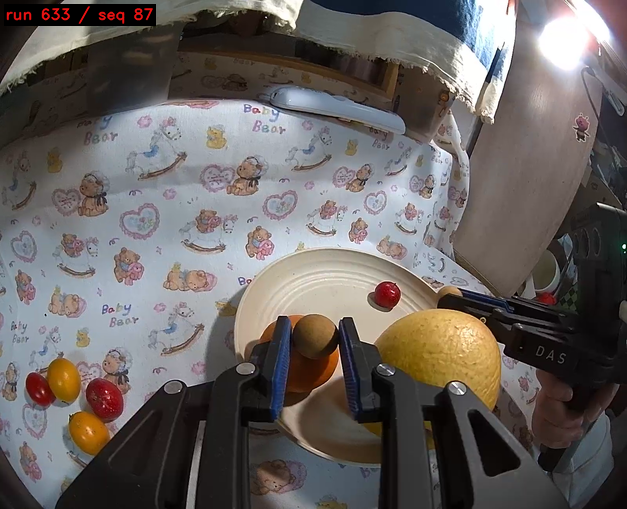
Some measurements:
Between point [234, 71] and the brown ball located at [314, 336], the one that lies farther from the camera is point [234, 71].
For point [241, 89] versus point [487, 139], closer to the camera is point [241, 89].
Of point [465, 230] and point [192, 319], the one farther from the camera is point [465, 230].
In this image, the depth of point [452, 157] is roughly 32.9 centimetres.
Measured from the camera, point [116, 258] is 15.7 centimetres away.
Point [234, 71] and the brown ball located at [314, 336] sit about 29.0 centimetres from each other.
